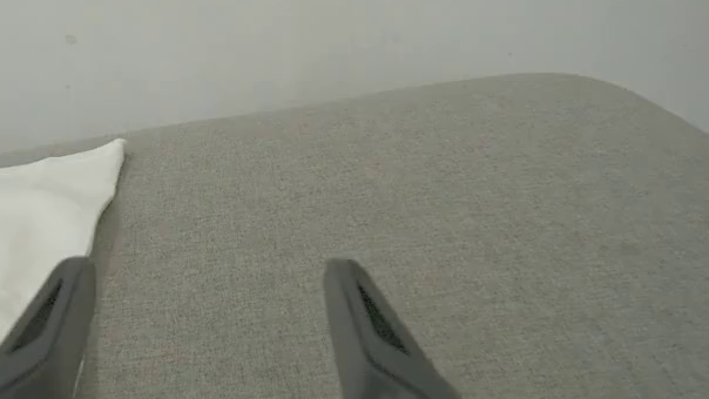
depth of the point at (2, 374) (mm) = 71
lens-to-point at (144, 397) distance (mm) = 215
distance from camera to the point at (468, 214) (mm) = 323
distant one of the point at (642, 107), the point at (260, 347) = point at (642, 107)
